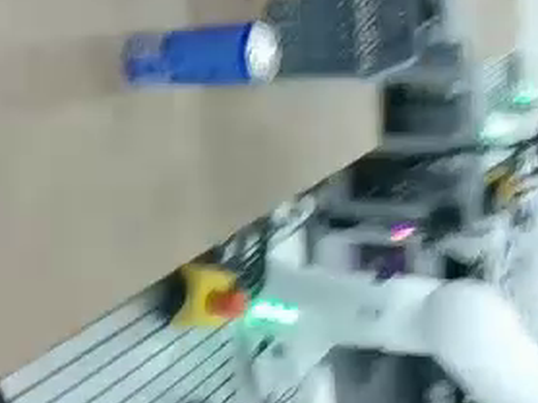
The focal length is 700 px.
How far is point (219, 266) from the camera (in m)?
0.994
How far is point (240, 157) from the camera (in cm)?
80.4
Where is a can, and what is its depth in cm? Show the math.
Location: (239, 53)
Opposite edges: (200, 28), (204, 84)
Apparent span = sqrt((204 - 200)**2 + (84 - 28)**2) = 56 px
Physical span ~ 4.9 cm
Depth = focal length * physical span / apparent span = 700 * 4.9 / 56 = 61.3 cm
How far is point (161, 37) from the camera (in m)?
0.644
